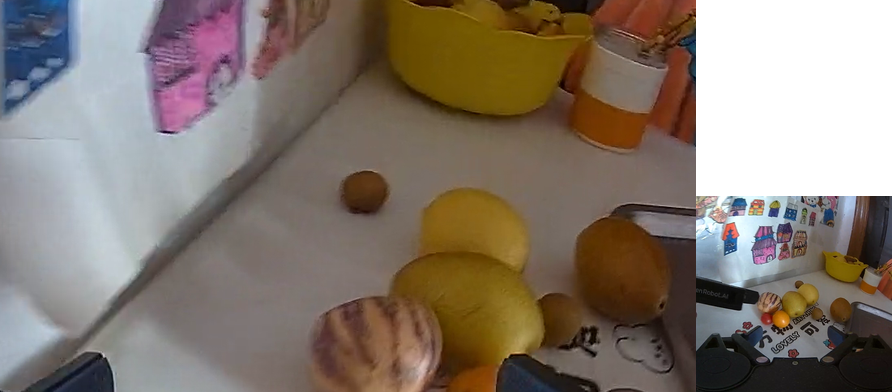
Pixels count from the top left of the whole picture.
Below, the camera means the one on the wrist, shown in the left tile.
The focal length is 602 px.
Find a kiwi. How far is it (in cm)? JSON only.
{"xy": [621, 268], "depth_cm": 28.9}
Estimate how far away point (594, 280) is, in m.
0.300
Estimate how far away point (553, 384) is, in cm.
11.0
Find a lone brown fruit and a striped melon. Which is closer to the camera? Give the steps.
Lone brown fruit: pixel (364, 191), depth: about 36.3 cm
Striped melon: pixel (375, 355), depth: about 21.5 cm
Comparison: 21.5 < 36.3
Answer: striped melon
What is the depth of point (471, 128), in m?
0.504
